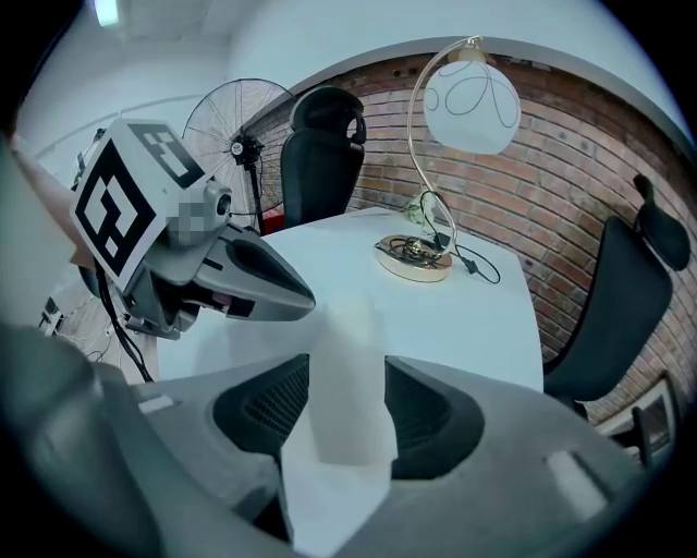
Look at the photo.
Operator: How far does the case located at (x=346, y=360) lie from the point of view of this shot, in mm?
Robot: 158 millimeters
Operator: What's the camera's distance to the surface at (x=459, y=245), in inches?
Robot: 16.1 inches
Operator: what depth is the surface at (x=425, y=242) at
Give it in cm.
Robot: 30.3 centimeters
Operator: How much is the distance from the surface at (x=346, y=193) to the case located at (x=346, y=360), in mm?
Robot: 708 millimeters
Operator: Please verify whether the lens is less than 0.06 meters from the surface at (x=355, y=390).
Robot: No
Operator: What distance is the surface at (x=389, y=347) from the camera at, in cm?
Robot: 17.2 centimeters
